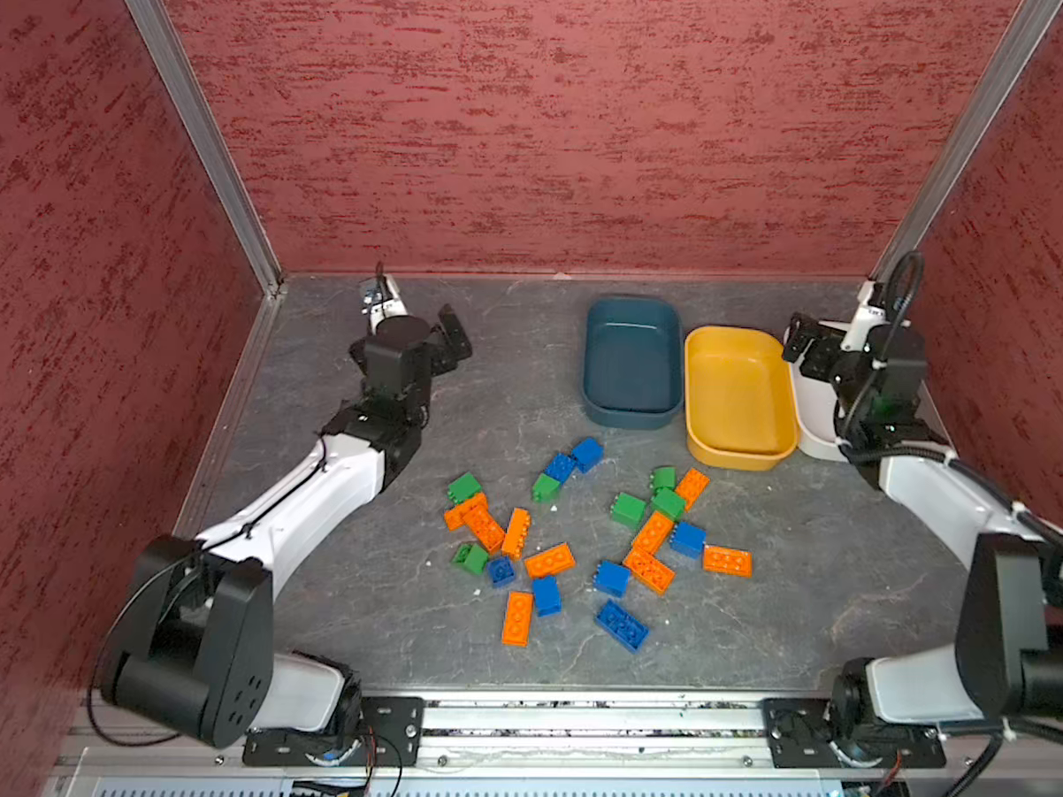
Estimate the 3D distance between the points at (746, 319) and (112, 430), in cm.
100.8
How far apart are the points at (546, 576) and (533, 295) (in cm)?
52.7
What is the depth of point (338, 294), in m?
1.220
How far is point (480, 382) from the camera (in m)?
1.086
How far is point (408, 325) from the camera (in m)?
0.676
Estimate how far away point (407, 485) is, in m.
0.970
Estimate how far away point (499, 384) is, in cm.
108.6
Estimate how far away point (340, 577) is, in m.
0.884
